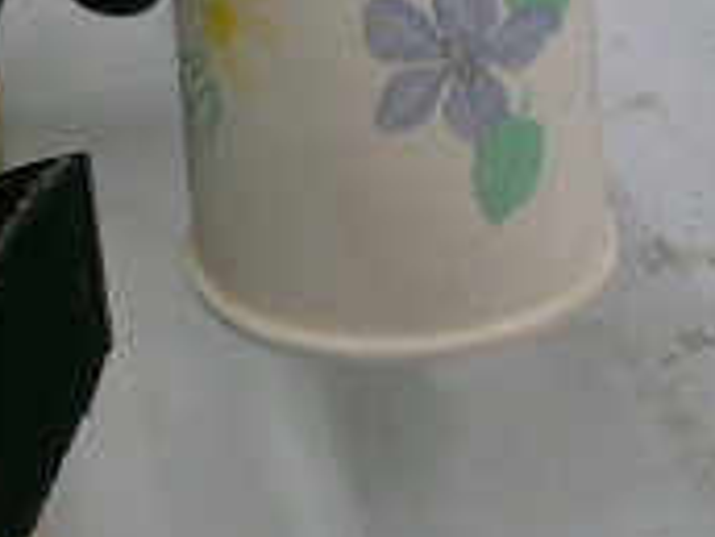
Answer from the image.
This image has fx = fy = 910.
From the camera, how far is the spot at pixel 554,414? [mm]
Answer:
Roughly 215 mm.
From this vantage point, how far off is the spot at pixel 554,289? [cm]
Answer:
Roughly 12.5 cm.
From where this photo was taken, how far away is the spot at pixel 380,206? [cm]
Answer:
Roughly 11.6 cm.
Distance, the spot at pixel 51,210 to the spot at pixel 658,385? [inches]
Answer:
Roughly 6.5 in.
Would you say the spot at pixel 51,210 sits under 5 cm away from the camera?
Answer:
No.
